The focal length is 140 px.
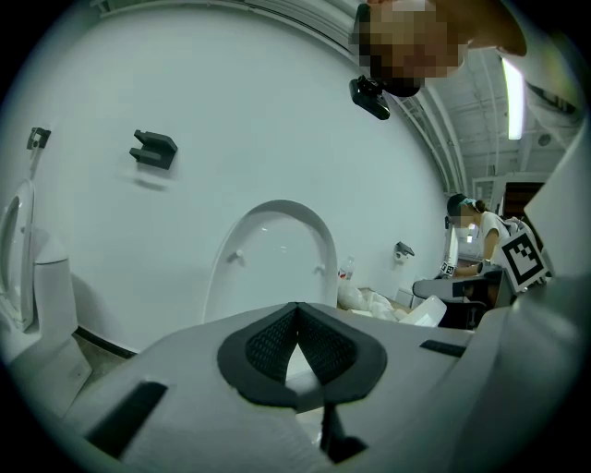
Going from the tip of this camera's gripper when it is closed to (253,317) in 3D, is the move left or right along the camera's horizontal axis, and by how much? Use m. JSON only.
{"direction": "left", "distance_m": 0.035}

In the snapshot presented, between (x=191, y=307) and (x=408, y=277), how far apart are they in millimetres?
1922

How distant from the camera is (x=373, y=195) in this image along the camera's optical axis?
2.889 ft

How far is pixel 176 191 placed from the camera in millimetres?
431

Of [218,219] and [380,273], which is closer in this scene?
[218,219]

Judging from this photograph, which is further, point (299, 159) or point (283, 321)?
point (299, 159)

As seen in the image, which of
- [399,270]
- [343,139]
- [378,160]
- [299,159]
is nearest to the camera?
[299,159]

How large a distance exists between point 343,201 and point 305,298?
58.4 centimetres

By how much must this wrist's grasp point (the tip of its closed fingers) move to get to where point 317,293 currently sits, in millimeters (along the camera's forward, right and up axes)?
(313, 63, -136)

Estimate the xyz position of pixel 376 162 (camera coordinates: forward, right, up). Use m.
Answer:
(0.886, 0.604, 0.535)

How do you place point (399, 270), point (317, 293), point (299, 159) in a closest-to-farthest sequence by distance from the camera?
point (317, 293)
point (299, 159)
point (399, 270)

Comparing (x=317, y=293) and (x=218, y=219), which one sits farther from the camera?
(x=218, y=219)

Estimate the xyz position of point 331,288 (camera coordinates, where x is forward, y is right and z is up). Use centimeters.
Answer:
(42.4, 11.9, -17.6)

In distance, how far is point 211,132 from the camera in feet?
1.49

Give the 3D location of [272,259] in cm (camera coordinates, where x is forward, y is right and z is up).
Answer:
(35.9, -5.7, -6.6)

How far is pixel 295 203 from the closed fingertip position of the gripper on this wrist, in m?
0.30

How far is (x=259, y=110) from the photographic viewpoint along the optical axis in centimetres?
52.5

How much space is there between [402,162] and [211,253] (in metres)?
1.68

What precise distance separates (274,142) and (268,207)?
42.2 cm

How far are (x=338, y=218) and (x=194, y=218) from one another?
2.265 ft

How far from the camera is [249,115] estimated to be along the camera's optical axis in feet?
1.67

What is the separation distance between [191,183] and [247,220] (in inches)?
14.18

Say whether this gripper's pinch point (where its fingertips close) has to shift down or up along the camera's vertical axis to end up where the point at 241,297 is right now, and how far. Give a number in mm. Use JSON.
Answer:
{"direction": "down", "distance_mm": 100}

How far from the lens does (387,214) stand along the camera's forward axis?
38.27 inches

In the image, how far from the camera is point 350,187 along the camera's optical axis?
2.561ft

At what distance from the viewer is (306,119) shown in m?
0.63

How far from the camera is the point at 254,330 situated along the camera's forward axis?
6.5cm
